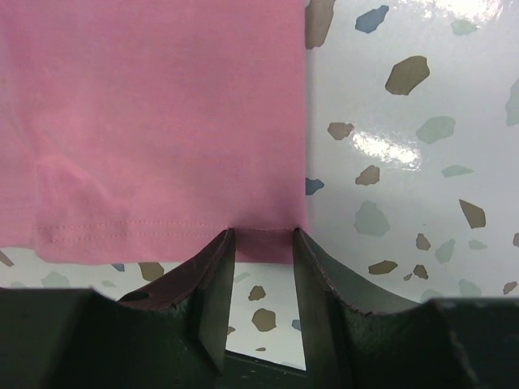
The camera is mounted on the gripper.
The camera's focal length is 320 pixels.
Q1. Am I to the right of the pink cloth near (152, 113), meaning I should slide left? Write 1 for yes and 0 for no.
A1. 1

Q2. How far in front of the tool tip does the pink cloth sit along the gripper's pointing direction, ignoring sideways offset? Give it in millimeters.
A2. 28 millimeters ahead.

